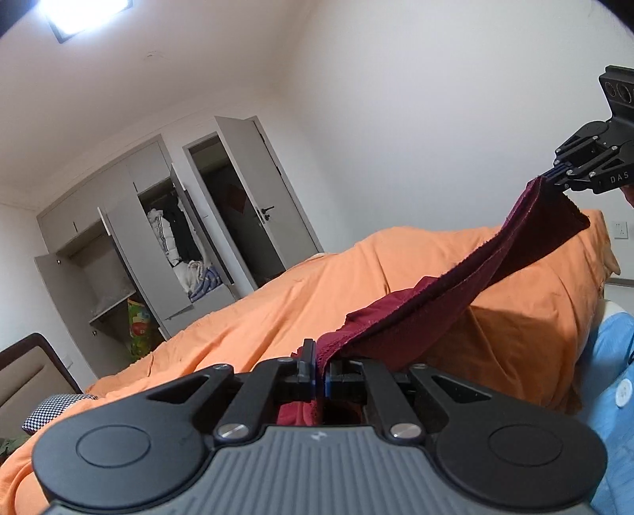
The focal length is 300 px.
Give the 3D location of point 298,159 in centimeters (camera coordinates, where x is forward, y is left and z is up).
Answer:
(313.7, 27.1, 124.2)

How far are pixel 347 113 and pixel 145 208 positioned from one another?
2292 millimetres

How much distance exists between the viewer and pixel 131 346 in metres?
2.857

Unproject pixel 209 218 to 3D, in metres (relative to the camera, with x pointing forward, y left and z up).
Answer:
(2.847, 1.157, 0.534)

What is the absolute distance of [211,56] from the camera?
6.694ft

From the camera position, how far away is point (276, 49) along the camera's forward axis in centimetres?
240.0

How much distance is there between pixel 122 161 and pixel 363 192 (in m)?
2.514

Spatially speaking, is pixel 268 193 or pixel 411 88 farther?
pixel 268 193

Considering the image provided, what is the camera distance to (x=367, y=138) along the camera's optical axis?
2.195m

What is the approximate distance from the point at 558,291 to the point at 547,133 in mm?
1153

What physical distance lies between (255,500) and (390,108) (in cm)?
217.7

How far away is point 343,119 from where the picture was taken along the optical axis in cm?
231.1

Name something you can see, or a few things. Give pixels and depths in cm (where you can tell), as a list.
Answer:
- orange cover (277, 313): 86.8 cm
- dark red garment (472, 277)

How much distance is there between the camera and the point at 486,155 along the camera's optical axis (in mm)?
1402

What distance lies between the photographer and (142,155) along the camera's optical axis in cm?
249.0

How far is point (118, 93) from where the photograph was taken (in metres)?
1.762

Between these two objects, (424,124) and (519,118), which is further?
(424,124)

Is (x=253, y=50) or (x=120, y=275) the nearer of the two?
(x=253, y=50)
